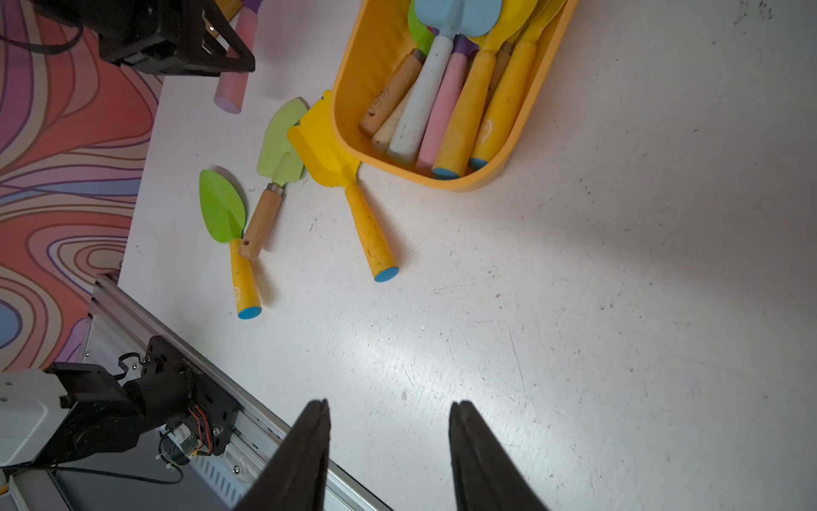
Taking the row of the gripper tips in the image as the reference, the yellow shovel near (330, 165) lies above it.
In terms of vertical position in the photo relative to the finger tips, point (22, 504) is further down.
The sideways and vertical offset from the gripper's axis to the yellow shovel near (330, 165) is 7.7 centimetres left and 2.6 centimetres up.
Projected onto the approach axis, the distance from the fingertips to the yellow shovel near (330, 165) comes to 27.6 centimetres.
